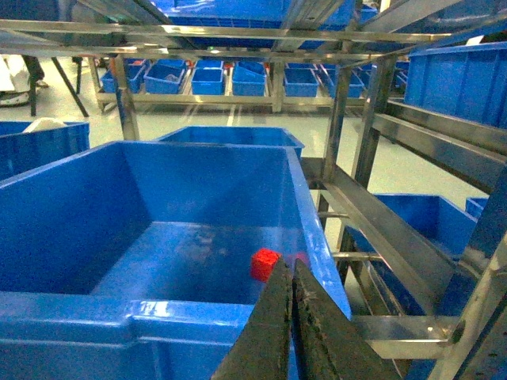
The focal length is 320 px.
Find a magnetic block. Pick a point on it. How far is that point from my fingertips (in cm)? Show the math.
Where the fingertips would meet: pixel (289, 270), depth: about 10.1 cm
Magnetic block: pixel (265, 264), depth: about 47.4 cm
Forward = object depth - fingertip depth = 47.4 - 10.1 = 37.3 cm
Right of the fingertips: about -0.2 cm
Down from the fingertips: about 7.4 cm
Straight-line distance = sqrt(forward^2 + right^2 + down^2) = sqrt(37.3^2 + (-0.2)^2 + 7.4^2) = 38.0 cm
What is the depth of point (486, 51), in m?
0.68
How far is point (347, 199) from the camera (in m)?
0.90
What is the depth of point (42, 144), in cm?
81.3
